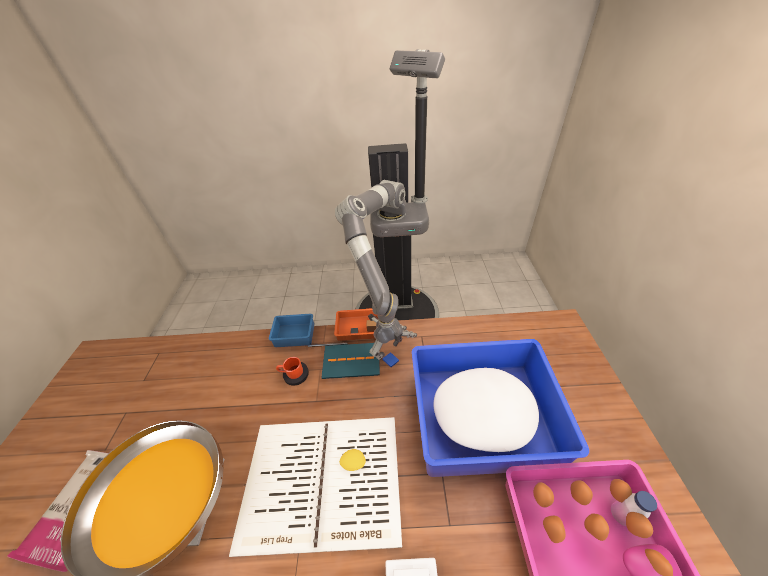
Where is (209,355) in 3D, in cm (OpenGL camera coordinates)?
(-78.3, -30.3, -146.2)

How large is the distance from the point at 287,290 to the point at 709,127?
2.756 meters

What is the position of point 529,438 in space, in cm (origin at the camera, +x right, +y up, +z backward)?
(47.1, -48.7, -105.3)

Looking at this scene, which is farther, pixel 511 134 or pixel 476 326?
pixel 511 134

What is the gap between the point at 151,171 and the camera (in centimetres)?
244.2

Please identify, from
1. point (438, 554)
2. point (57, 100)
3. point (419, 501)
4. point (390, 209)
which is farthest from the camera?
point (57, 100)

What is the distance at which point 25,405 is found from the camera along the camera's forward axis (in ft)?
5.569

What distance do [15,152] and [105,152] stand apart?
614mm

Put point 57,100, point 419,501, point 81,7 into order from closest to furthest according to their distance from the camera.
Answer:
point 419,501 < point 81,7 < point 57,100

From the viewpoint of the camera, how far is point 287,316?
151.7 centimetres

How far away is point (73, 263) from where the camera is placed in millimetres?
2008

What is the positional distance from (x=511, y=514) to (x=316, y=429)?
26.83 inches

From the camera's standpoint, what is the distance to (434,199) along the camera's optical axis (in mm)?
2684

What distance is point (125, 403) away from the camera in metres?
1.314

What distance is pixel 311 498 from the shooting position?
3.375ft

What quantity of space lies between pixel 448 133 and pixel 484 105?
0.284 m

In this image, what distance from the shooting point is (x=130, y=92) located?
6.844 ft

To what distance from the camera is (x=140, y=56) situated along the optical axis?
195.9cm

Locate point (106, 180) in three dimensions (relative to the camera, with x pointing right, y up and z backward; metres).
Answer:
(-1.950, 0.756, -2.289)

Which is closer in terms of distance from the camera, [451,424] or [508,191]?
[451,424]

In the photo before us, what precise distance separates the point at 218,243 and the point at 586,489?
3.018m

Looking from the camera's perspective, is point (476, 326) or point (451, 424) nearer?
point (451, 424)

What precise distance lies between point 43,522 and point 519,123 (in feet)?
9.987
